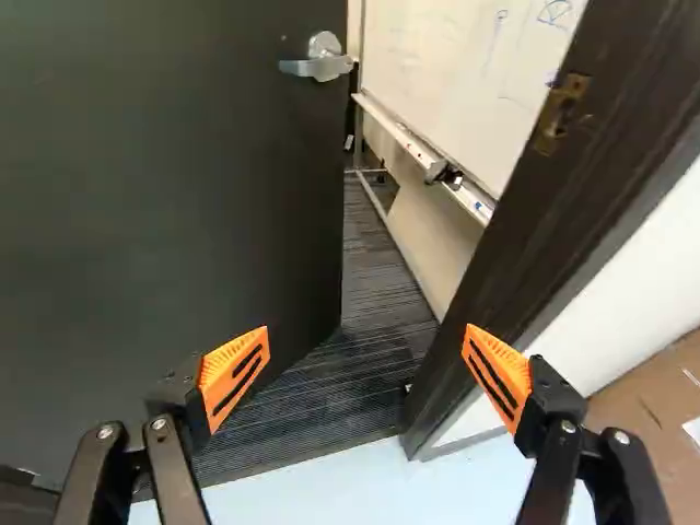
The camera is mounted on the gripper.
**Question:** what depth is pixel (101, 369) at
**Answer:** Its depth is about 522 millimetres.

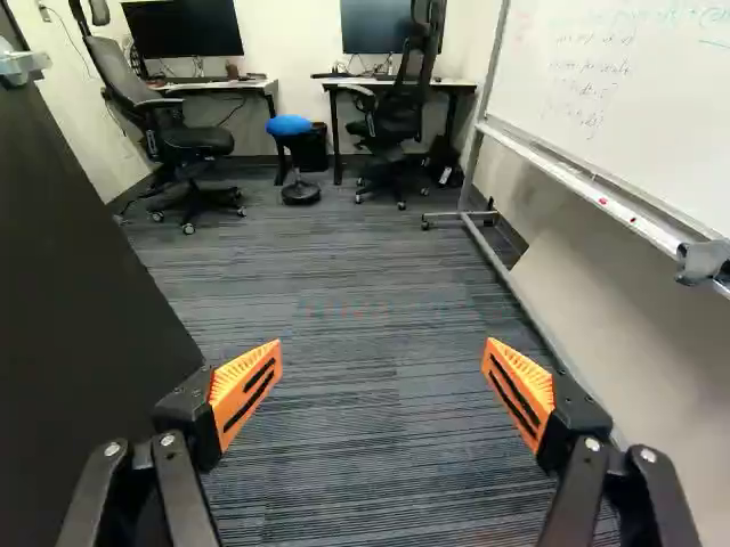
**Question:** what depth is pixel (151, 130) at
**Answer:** Its depth is about 1498 millimetres.

